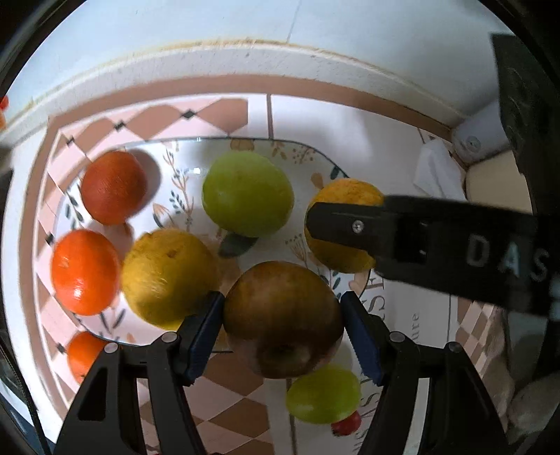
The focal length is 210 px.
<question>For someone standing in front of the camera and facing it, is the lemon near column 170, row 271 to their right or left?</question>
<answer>right</answer>
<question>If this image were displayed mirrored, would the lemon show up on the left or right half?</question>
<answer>right</answer>
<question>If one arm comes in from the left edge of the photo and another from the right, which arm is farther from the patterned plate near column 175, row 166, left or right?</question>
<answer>right</answer>
